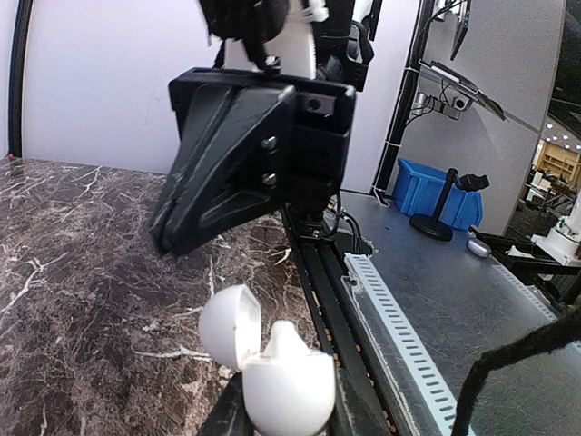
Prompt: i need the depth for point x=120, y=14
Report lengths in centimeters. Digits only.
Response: 55.0

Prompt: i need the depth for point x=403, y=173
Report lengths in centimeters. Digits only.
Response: 75.7

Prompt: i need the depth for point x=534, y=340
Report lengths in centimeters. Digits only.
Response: 34.4

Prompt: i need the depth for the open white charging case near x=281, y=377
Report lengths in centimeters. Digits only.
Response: 6.4

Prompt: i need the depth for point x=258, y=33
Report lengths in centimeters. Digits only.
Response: 11.2

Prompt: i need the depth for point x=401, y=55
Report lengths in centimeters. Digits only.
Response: 67.7

